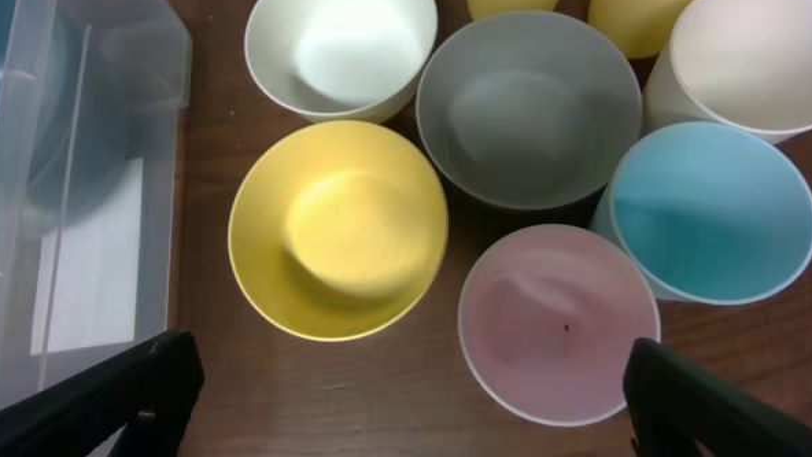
Does the extended centerline of the gripper come within 45 millimetres of the yellow bowl at (338, 229)?
nope

Does the extended centerline of the gripper come within 50 millimetres of the white cup at (342, 29)?
nope

what's the side-to-side gap from the fingers to the pink cup at (557, 306)
Don't use digits.
right by eighty-four millimetres

Say whether the arm needs to shift left or right to align with the light blue cup at (707, 212).
right

